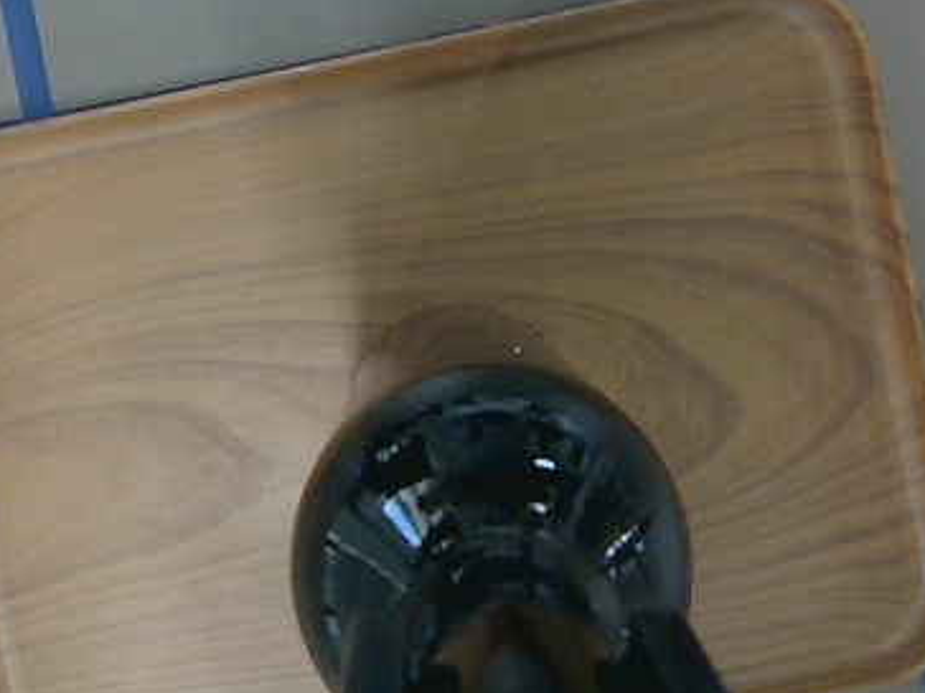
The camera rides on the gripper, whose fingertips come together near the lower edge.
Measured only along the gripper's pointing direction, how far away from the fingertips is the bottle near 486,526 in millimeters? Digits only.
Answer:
26
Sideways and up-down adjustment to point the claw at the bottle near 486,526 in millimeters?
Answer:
left: 3 and up: 13
